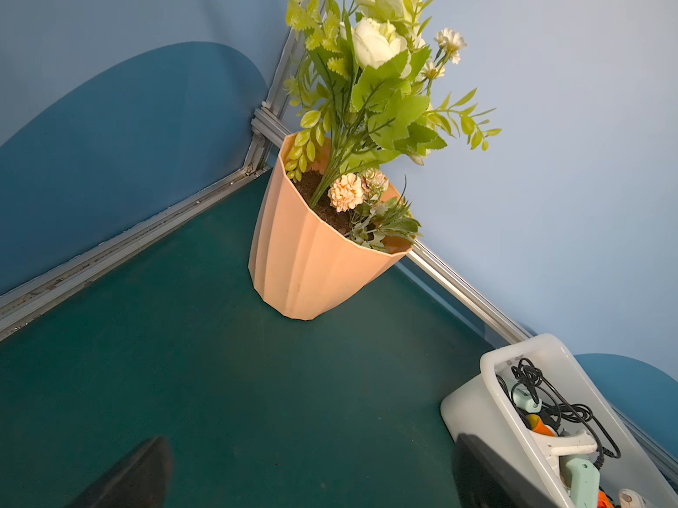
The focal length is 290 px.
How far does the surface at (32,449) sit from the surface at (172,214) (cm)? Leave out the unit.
29.5
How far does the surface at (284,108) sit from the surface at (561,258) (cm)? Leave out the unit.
56.8
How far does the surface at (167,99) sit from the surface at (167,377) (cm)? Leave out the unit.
29.5
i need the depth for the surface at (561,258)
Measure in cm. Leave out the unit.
56.7
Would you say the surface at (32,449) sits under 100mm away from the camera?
no
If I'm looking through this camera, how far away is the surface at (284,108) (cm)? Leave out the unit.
55.5
